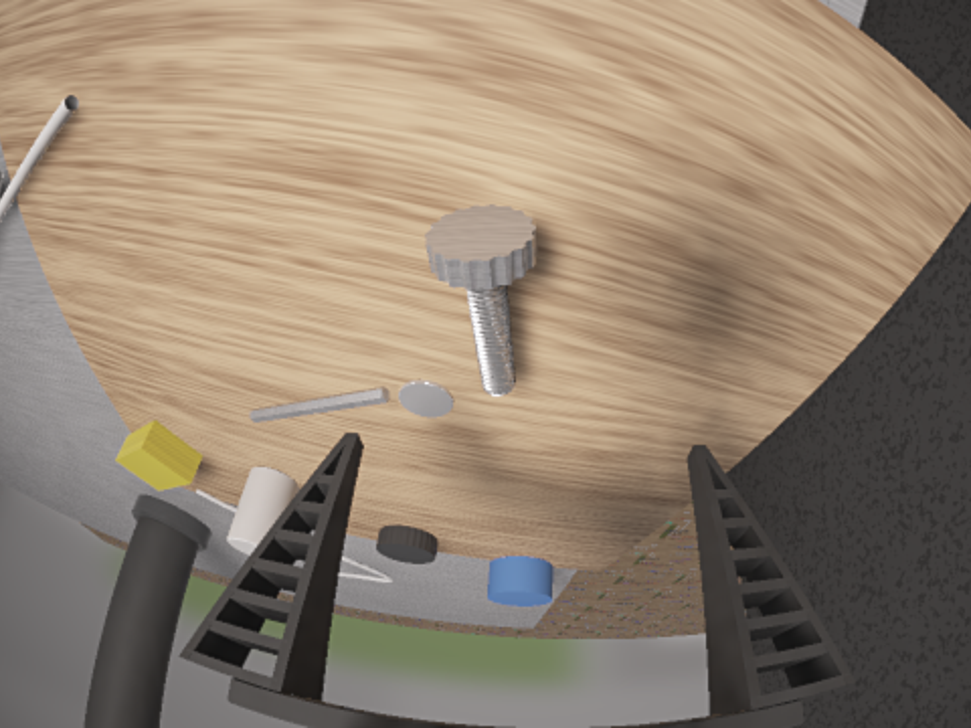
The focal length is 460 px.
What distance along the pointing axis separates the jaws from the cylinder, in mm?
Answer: 27mm
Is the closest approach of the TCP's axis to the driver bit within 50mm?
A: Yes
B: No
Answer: B
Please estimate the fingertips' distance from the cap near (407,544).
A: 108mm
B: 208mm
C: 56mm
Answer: B
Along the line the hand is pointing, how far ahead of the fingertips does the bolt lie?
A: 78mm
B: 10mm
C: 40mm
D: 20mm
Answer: D
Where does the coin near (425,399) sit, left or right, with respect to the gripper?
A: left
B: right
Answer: A
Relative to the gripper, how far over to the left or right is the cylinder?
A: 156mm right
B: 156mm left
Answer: B
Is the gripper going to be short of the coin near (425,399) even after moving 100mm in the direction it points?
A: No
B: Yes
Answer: A
